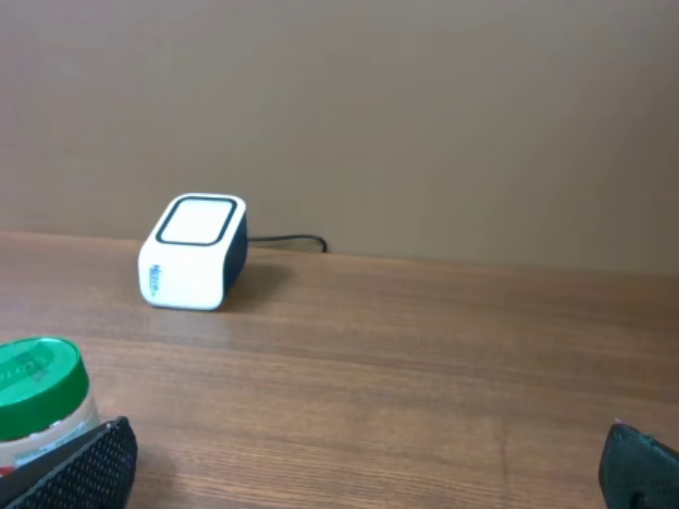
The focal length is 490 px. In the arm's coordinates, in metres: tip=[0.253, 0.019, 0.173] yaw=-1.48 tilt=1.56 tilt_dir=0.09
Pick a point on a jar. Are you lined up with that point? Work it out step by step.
Jar: pixel (21, 404)
Going straight down, the gripper lands: below the picture
Error right in the picture ≈ -0.177 m
Error up in the picture ≈ 0.125 m
Picture right, in the arm's axes = (cos(yaw), sin(yaw)) = (cos(-1.48), sin(-1.48)) = (0.091, -0.996)
Picture up, in the arm's axes = (-sin(yaw), cos(yaw)) = (0.996, 0.091)
Move = error right · picture right + error up · picture up = -0.177 · (0.091, -0.996) + 0.125 · (0.996, 0.091) = (0.108, 0.188) m
Goal = tip + move = (0.253, 0.019) + (0.108, 0.188) = (0.361, 0.207) m
Length of the move = √(0.108² + 0.188²) = 0.217 m
Lined up (within 0.02 m)? 0.217 ≥ 0.02, so no
